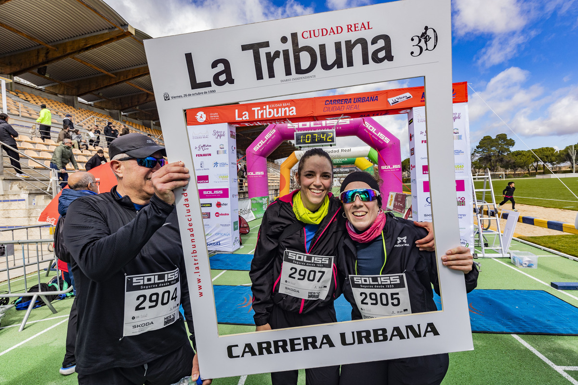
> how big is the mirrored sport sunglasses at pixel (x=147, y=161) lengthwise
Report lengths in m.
0.215
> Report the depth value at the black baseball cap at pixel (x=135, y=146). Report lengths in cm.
134.6
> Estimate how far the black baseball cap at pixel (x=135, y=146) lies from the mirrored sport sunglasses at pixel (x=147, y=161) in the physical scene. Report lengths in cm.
8.3
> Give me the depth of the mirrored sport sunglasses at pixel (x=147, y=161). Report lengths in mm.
1367
